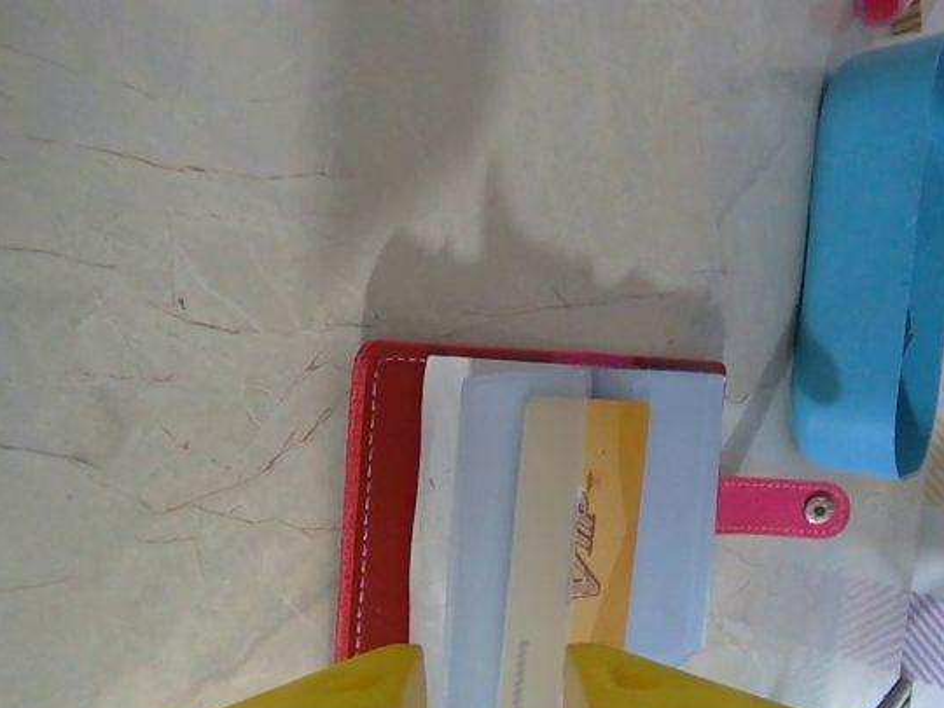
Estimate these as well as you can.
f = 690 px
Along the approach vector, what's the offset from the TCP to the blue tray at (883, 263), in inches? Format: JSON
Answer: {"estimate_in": 8}
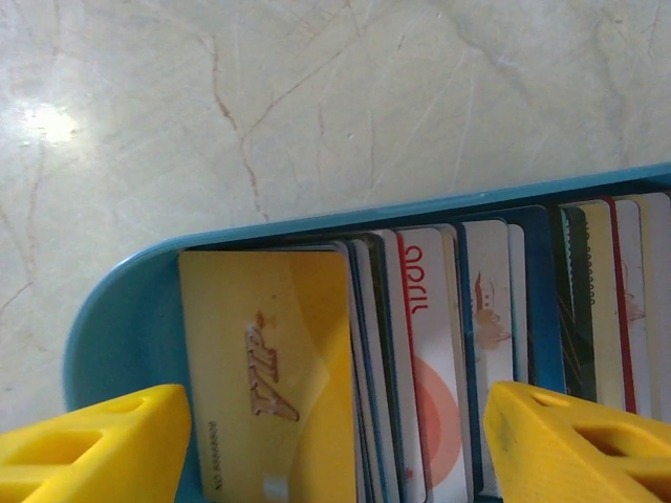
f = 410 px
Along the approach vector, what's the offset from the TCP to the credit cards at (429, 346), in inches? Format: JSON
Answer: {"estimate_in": 1}
